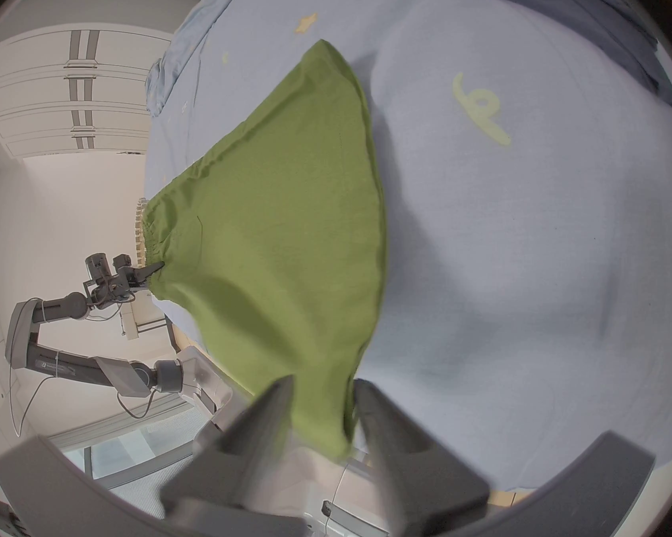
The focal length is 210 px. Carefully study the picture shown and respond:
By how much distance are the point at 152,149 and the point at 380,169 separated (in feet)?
4.05

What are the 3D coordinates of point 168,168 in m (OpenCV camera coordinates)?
(-0.482, -0.300, 0.450)

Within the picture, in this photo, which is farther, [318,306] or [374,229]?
[318,306]

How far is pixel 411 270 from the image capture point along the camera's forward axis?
0.406 feet

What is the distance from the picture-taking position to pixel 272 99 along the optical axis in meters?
0.15

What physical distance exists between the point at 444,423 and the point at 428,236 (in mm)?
130

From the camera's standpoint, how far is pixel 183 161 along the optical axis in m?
0.36

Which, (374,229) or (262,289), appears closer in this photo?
(374,229)

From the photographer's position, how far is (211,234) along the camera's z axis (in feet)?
0.80

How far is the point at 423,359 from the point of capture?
4.84 inches

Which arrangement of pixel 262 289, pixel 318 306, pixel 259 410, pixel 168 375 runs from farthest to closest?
pixel 168 375 → pixel 262 289 → pixel 318 306 → pixel 259 410

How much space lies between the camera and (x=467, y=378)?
0.348ft

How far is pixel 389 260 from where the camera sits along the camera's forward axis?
0.13 m

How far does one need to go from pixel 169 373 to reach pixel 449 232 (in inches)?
23.07

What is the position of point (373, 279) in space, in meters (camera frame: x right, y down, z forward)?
(0.023, 0.006, 0.122)

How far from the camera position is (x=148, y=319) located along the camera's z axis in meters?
2.31

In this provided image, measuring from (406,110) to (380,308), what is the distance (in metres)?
0.13

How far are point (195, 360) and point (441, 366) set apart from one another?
1.716ft

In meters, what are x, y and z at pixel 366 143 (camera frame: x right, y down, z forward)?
(0.022, -0.084, 0.126)

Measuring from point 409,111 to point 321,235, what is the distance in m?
0.10

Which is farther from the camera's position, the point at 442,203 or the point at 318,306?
the point at 318,306

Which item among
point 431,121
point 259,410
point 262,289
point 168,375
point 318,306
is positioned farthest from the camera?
point 168,375

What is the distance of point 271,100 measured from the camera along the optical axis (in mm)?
151
